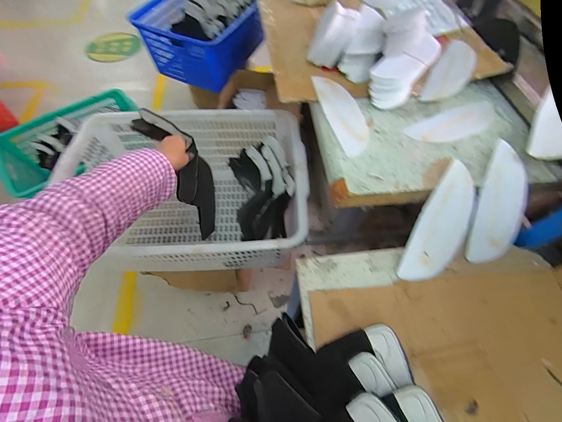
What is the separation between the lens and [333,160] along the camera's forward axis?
466 mm

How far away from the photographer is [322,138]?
49.0 cm

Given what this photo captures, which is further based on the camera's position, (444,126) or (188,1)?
(188,1)

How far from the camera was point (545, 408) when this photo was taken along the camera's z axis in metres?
0.329

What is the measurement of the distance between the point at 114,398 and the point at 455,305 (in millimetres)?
434

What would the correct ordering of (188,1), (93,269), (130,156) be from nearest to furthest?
(130,156)
(93,269)
(188,1)

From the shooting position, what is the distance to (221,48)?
105.1 centimetres

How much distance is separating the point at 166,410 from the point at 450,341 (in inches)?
14.20

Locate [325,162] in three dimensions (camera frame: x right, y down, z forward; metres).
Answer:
(0.081, -0.087, 0.474)

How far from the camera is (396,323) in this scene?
0.373 meters

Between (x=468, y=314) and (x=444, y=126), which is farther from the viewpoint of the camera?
(x=444, y=126)

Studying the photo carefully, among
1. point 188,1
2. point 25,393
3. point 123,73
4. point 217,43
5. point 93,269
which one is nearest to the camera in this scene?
point 25,393

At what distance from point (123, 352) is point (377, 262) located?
1.354 ft

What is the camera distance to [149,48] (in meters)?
1.133

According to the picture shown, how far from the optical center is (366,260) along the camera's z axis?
0.430 m

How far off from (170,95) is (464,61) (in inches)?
61.42

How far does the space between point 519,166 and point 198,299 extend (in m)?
1.019

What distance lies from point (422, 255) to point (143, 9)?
1410 millimetres

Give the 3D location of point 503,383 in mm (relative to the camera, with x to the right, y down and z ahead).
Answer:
(287, 222, 340)

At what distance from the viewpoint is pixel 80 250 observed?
0.347 m

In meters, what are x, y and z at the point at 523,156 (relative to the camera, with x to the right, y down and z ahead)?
(0.432, -0.098, 0.469)

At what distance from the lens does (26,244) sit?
0.248 meters

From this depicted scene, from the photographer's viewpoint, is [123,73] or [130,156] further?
[123,73]
